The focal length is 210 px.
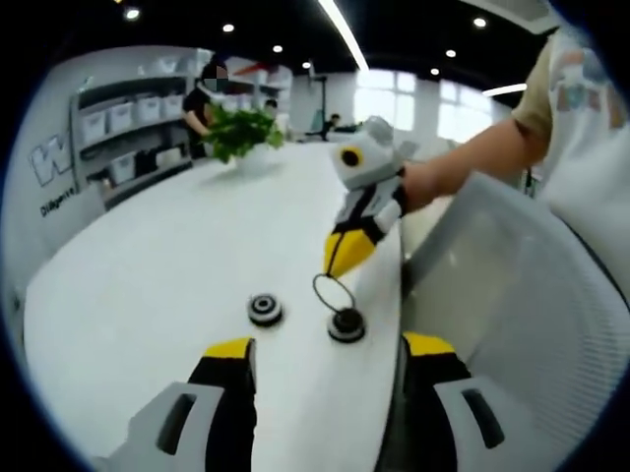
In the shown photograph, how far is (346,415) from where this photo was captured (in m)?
0.141

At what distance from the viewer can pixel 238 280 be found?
0.957 feet

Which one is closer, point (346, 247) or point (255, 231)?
point (346, 247)

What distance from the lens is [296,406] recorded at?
0.148 metres

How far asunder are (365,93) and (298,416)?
17.523 feet

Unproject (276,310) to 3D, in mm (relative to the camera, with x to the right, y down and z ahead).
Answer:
(-54, 79, 227)

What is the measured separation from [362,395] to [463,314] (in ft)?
0.463

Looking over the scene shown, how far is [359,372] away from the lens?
181 mm

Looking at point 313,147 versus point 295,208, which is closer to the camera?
point 295,208

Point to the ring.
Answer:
[316, 291]

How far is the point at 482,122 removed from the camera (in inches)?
130.44

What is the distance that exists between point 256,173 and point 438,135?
15.836 ft

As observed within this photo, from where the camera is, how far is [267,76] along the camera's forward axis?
2899 millimetres

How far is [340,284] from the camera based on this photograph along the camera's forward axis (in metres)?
0.288

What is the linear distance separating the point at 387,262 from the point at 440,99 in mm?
5271

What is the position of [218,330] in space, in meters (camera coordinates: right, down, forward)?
(-0.127, 0.109, 0.215)

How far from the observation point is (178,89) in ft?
5.458

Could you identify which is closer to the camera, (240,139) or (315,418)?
(315,418)
